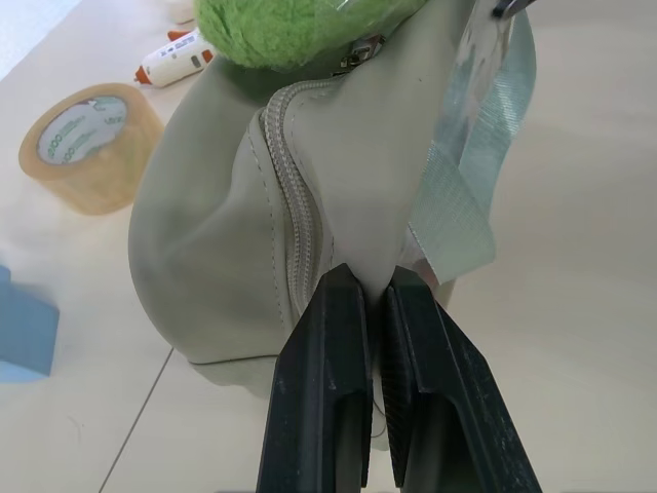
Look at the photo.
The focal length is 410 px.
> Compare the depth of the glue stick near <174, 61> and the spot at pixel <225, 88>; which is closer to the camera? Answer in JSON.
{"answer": "spot at pixel <225, 88>"}
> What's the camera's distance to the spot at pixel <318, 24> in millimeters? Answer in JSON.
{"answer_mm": 93}
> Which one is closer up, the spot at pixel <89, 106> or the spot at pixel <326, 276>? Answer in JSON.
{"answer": "spot at pixel <326, 276>"}
